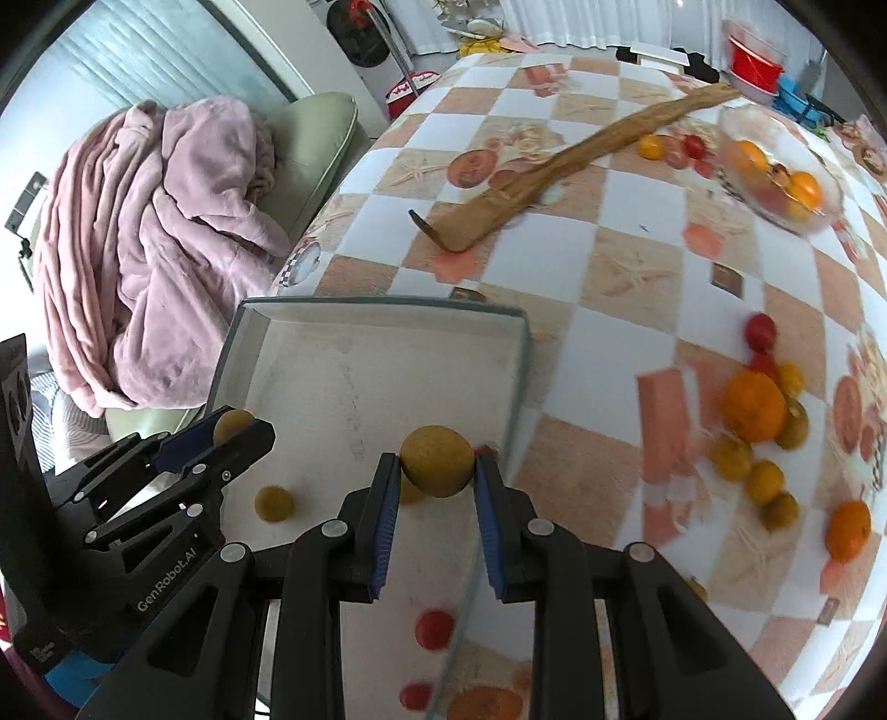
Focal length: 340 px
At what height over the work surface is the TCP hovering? About 5.3 cm
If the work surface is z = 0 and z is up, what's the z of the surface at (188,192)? About 6.0 cm
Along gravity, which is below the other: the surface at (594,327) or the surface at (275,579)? The surface at (594,327)
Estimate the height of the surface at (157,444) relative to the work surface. About 9.9 cm
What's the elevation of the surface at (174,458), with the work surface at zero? About 9.1 cm
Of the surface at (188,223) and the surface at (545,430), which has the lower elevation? The surface at (545,430)
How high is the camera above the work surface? About 18.0 cm
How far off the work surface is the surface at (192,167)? About 8.1 cm
